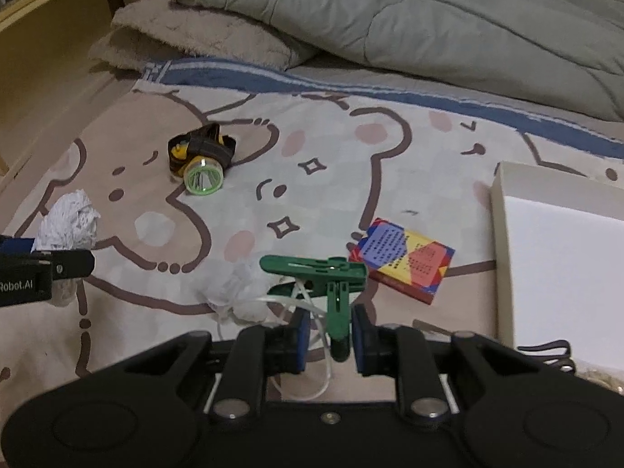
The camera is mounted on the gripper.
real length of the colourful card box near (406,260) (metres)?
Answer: 0.088m
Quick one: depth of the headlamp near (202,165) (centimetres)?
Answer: 38.6cm
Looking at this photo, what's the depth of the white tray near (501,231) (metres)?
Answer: 0.312m
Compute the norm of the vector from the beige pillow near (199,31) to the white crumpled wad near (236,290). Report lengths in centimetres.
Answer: 52.9cm
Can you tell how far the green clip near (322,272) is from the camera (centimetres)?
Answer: 14.5cm
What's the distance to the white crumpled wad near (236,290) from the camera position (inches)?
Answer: 10.8in
